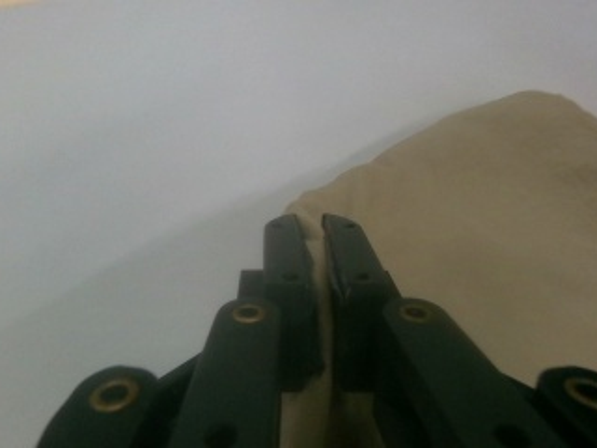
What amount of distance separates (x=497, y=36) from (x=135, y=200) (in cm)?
27.6

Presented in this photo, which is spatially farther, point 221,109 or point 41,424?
point 221,109

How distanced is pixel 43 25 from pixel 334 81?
0.475 ft

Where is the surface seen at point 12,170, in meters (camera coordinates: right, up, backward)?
(-0.105, 0.019, -0.140)

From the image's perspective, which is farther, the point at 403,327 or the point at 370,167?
the point at 370,167

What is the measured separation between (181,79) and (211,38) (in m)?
0.038

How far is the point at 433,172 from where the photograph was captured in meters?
0.197

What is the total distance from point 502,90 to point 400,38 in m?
0.071

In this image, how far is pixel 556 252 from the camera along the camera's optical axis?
0.192m

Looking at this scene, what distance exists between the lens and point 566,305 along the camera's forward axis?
7.01 inches

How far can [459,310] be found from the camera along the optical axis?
0.537ft

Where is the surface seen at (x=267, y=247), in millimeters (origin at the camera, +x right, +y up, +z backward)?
(-7, -6, -96)

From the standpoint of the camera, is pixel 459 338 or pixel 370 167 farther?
pixel 370 167

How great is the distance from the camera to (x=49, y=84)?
165 millimetres

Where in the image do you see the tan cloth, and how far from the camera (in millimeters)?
(519,252), 187 millimeters

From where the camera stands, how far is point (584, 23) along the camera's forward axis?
0.341 metres

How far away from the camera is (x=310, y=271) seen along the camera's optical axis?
9.1 cm

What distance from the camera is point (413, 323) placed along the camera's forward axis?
71 mm
